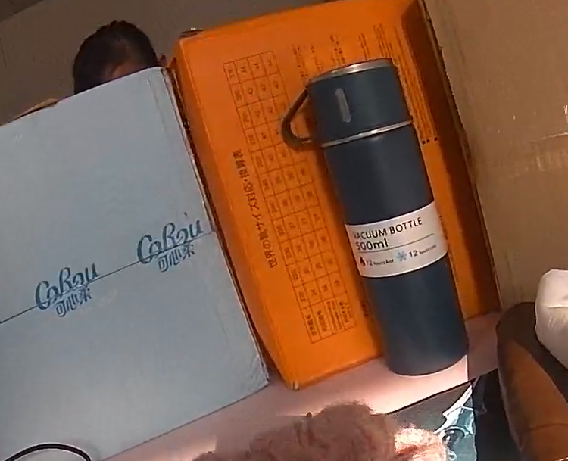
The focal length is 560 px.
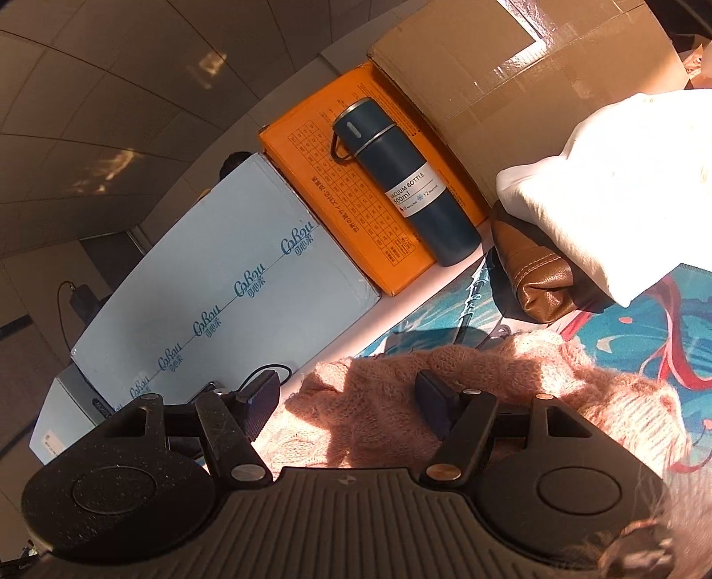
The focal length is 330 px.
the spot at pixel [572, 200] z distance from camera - 172 mm
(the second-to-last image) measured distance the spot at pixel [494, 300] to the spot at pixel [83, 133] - 371 mm
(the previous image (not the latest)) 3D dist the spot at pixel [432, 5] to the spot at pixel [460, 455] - 316 mm
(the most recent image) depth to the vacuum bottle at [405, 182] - 365 mm
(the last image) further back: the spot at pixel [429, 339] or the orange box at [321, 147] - the orange box at [321, 147]
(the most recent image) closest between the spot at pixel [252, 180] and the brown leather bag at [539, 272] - the brown leather bag at [539, 272]
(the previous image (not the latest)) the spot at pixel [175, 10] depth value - 3929 mm
